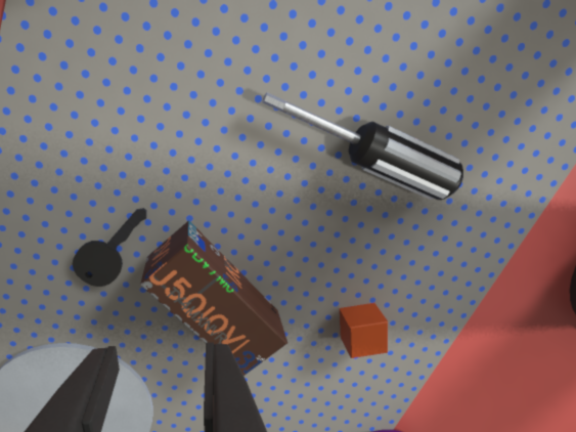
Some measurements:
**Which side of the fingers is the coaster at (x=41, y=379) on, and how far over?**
left: 9.0 cm

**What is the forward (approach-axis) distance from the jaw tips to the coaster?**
11.3 cm

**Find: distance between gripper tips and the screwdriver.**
14.6 cm

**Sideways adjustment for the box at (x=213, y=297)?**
right: 1.3 cm

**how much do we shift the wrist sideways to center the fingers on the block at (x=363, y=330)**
right: 9.6 cm

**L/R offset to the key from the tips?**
left: 4.5 cm

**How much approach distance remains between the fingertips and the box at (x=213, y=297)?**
8.8 cm

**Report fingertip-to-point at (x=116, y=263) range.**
12.7 cm

